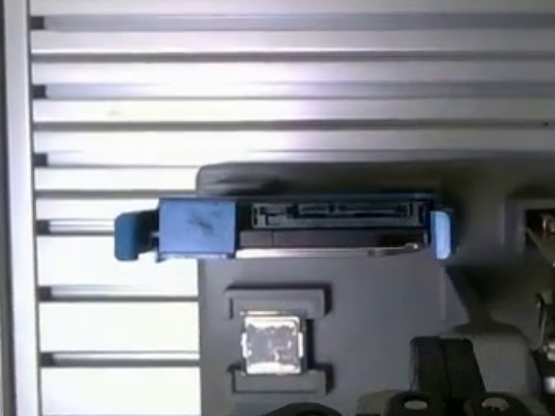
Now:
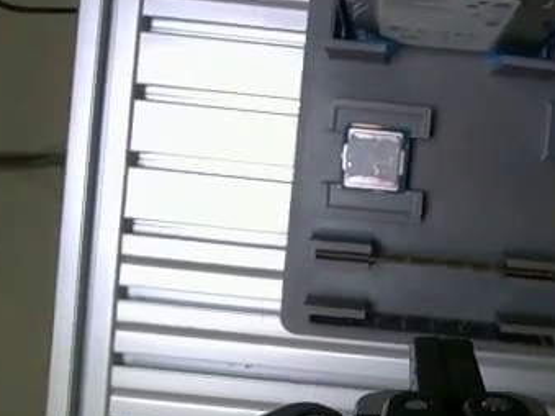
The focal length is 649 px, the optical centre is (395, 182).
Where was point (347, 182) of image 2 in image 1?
[250, 369]
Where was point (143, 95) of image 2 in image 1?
[48, 297]
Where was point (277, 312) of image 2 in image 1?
out of view
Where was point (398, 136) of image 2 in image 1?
[294, 321]
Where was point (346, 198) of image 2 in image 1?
[251, 384]
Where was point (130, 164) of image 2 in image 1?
[43, 363]
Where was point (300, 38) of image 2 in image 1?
hidden
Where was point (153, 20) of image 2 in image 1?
[50, 222]
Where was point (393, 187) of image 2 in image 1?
[295, 369]
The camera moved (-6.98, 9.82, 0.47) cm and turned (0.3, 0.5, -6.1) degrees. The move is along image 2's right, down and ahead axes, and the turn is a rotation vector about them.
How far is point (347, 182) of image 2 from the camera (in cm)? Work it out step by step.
Match in image 1: (250, 369)
Lens distortion: small
Without the rotation = (250, 369) rotated by (-0.3, -0.5, 6.1) degrees = (225, 356)
Disparity in y = 356 - 182 = 174 px
Pixels from centre = 356 - 182 = 174 px
Depth = (focal length * move down - pixels from centre * move ahead) / disparity = (649 * 9.82 - 174 * 0.47) / 174 = (6373.18 - 81.78) / 174 = 6291.4 / 174 = 36.2 cm
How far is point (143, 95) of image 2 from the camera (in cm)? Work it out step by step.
Match in image 1: (48, 297)
Lens distortion: small
Without the rotation = (48, 297) rotated by (-0.3, -0.5, 6.1) degrees = (30, 263)
Disparity in y = 263 - 95 = 168 px
Pixels from centre = 263 - 182 = 81 px
Depth = (focal length * move down - pixels from centre * move ahead) / disparity = (649 * 9.82 - 81 * 0.47) / 168 = (6373.18 - 38.07) / 168 = 6335.11 / 168 = 37.7 cm
